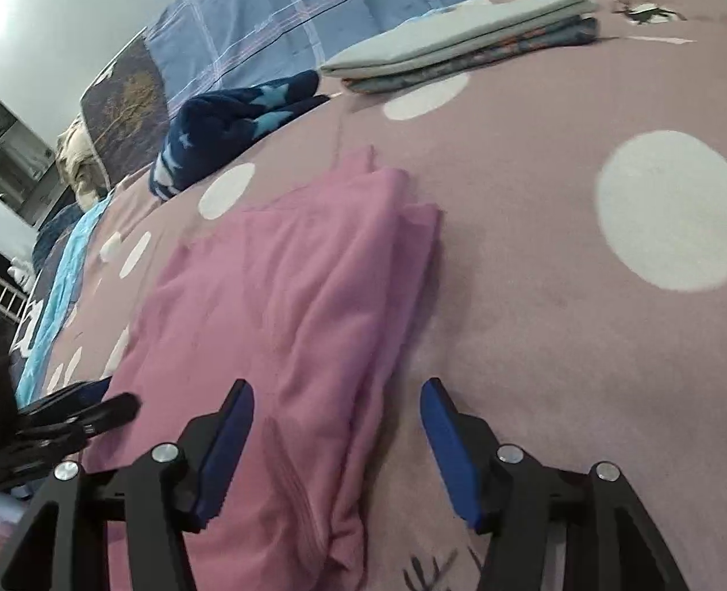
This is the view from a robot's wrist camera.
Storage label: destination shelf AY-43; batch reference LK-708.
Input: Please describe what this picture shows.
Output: The picture shows a pink piece of fabric lying on a dusty-pink spotted sheet, with black gripper parts in the foreground and other cloths and a pillow in the background.
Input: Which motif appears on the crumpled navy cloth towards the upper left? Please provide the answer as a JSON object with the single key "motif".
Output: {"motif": "stars"}
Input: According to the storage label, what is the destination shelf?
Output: The destination shelf is AY-43.
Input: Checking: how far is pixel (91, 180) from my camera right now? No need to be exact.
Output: Close to 1.09 m.
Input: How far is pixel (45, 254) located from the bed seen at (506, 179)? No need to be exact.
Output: Somewhere around 1.49 m.
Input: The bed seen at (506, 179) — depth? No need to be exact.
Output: I'd estimate 0.14 m.
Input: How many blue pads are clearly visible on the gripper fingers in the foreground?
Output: There are two blue pads clearly visible on the gripper fingers.
